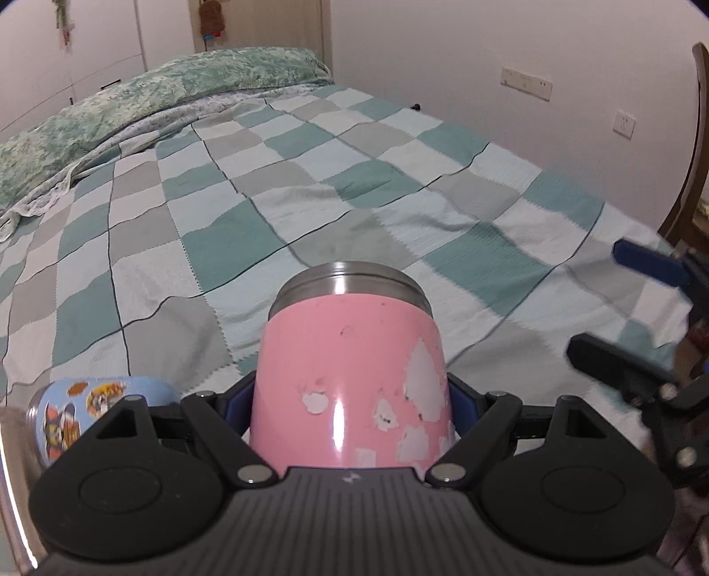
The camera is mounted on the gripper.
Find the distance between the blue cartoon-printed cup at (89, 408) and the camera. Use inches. 5.5 inches
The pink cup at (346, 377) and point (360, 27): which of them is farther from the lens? Point (360, 27)
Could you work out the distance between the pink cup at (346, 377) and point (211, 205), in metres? 0.392 metres
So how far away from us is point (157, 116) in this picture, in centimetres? 60.4 centimetres
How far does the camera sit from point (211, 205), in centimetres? 40.9 centimetres
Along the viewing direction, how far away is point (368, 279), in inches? 4.9 inches
